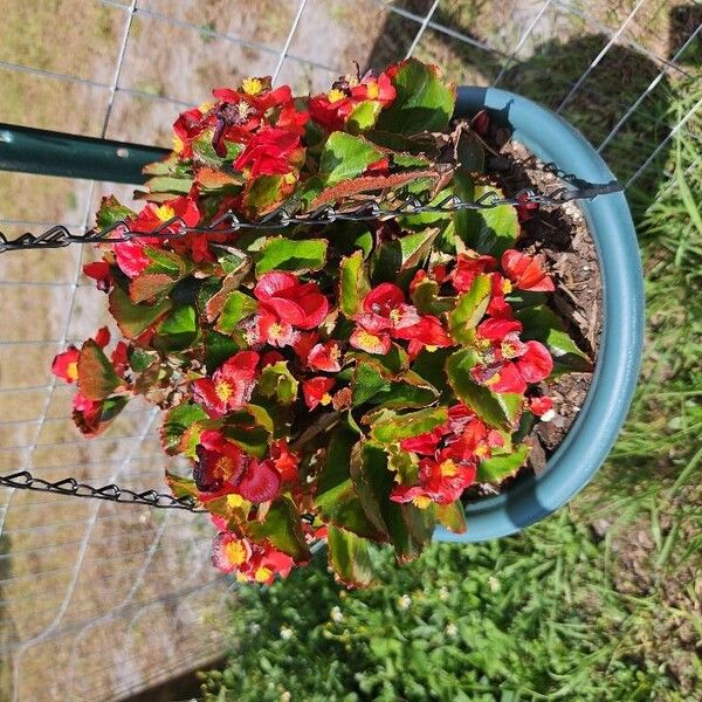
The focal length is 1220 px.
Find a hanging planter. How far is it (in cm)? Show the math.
Position in the image: (363, 317)
Edge pixels: (68, 350), (639, 322)
Span in pixels = √((639 - 68)² + (350 - 322)²) = 572 px
Actual span ≈ 32.2 cm
Depth = focal length · actual span / span in pixels = 1220 · 32.2 / 572 = 68.7 cm
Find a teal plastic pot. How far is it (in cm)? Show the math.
Position in the image: (613, 327)
Edge pixels: (561, 506), (575, 130)
Span in pixels = √((575 - 561)² + (506 - 130)²) = 376 px
Actual span ≈ 22.3 cm
Depth = focal length · actual span / span in pixels = 1220 · 22.3 / 376 = 72.4 cm
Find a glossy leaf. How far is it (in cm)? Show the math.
Position in the image: (418, 101)
Edge pixels: (400, 132), (435, 69)
Span in pixels = √((435 - 400)² + (132 - 69)²) = 72 px
Actual span ≈ 4.2 cm
Depth = focal length · actual span / span in pixels = 1220 · 4.2 / 72 = 71.2 cm
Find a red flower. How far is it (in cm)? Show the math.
Position in the image: (393, 322)
Edge pixels: (356, 316), (449, 337)
Span in pixels = √((449 - 356)² + (337 - 316)²) = 95 px
Actual span ≈ 5.2 cm
Depth = focal length · actual span / span in pixels = 1220 · 5.2 / 95 = 66.8 cm
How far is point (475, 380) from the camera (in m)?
0.666
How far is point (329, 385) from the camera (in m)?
0.686
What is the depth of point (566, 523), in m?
0.920
